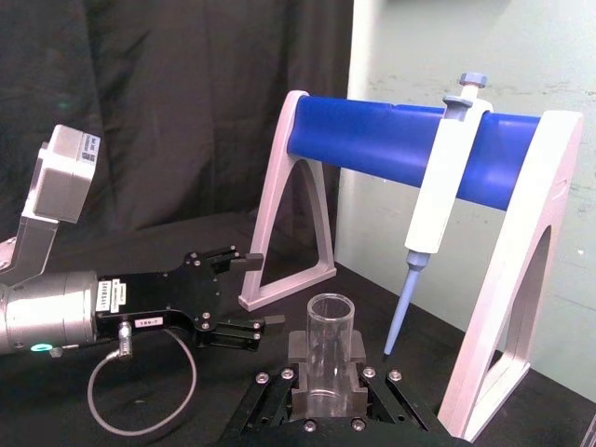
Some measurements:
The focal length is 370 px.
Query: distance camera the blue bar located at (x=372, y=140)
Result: The blue bar located at (x=372, y=140) sits about 358 mm away.
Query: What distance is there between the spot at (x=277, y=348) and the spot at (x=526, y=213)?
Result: Straight line: 296 mm.
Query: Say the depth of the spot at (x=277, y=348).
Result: Around 427 mm.
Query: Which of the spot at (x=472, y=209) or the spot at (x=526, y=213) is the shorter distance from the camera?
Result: Should be the spot at (x=526, y=213).
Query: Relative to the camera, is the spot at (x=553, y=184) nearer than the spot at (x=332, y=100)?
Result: Yes.
